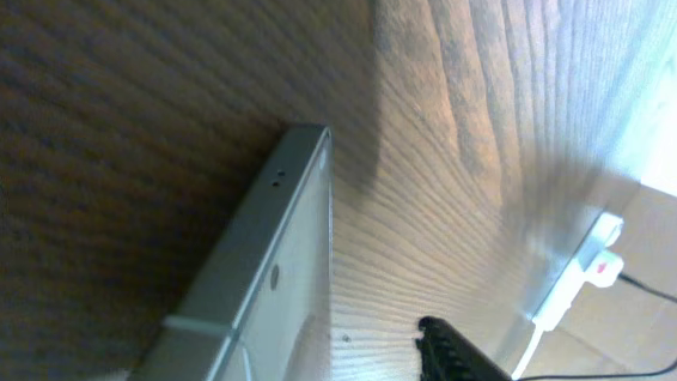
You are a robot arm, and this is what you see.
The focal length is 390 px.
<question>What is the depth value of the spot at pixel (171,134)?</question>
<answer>6.5 cm</answer>
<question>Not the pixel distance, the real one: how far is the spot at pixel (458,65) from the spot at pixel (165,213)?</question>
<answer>9.3 cm</answer>
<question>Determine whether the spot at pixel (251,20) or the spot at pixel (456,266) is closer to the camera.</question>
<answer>the spot at pixel (251,20)</answer>
